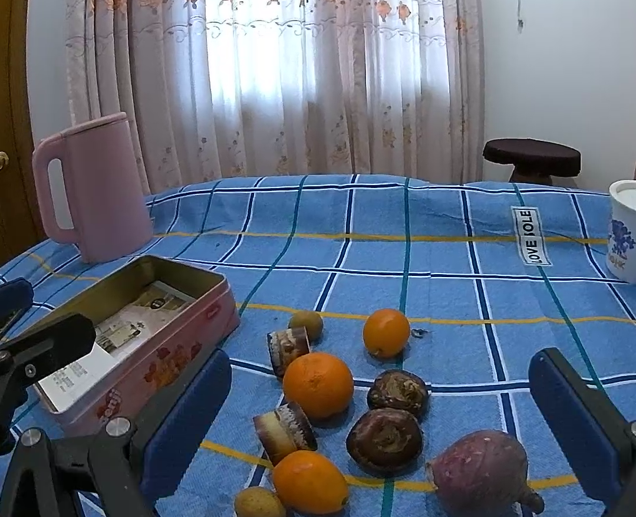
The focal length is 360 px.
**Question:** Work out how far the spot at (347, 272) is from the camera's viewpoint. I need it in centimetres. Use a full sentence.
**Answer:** The spot at (347, 272) has a depth from the camera of 39.3cm.

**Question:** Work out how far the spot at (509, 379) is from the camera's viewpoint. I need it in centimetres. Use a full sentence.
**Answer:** The spot at (509, 379) has a depth from the camera of 22.0cm.

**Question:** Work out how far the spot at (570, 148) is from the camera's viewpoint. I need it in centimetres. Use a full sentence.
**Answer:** The spot at (570, 148) has a depth from the camera of 173.6cm.

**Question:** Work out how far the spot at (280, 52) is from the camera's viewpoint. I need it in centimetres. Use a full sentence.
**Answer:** The spot at (280, 52) has a depth from the camera of 125.6cm.

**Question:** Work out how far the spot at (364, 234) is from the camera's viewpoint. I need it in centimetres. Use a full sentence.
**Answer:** The spot at (364, 234) has a depth from the camera of 45.5cm.

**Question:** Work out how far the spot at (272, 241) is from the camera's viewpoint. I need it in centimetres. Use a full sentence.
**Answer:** The spot at (272, 241) has a depth from the camera of 48.2cm.

